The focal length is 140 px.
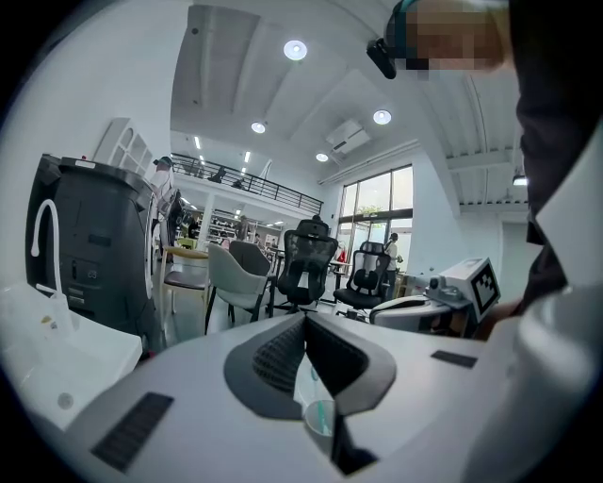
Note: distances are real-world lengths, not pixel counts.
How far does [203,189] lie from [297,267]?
5199 millimetres

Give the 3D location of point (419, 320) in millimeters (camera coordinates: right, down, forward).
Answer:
(148, 98, 136)

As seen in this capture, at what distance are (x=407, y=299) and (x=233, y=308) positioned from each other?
150.1 centimetres

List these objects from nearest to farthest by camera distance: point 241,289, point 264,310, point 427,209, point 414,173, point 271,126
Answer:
point 241,289, point 264,310, point 427,209, point 414,173, point 271,126

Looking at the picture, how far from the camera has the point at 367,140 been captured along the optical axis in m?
4.068

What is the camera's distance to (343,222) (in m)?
5.722

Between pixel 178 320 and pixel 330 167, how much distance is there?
23.459 feet

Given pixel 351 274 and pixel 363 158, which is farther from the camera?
pixel 363 158

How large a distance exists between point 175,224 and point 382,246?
3.731 metres

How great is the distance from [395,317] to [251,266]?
3.834ft

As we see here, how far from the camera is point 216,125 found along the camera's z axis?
3967 mm

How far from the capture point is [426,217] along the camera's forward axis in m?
2.909

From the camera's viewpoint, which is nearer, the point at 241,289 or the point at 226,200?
the point at 241,289

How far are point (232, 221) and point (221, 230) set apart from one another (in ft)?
2.206

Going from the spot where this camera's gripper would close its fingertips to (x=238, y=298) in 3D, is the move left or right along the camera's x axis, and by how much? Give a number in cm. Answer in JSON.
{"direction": "left", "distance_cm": 42.3}

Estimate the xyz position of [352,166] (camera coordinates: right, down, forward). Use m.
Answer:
(1.925, -2.889, 4.868)

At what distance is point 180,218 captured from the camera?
237.4 cm

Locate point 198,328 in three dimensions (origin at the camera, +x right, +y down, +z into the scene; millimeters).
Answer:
(-890, 741, 948)

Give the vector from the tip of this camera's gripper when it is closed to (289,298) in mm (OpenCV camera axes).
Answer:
(-129, 491, 1210)

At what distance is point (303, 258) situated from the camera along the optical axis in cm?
134.8

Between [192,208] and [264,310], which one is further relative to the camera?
[192,208]

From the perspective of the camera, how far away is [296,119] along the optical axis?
4.049 meters

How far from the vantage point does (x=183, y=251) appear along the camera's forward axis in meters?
0.804

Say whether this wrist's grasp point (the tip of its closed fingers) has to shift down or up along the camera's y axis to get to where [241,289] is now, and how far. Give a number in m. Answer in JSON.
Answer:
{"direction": "down", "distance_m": 0.227}

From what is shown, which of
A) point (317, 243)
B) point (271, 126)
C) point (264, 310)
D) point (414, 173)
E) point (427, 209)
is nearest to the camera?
point (317, 243)

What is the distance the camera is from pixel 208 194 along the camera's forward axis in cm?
458.2

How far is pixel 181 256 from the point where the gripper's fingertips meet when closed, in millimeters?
1063
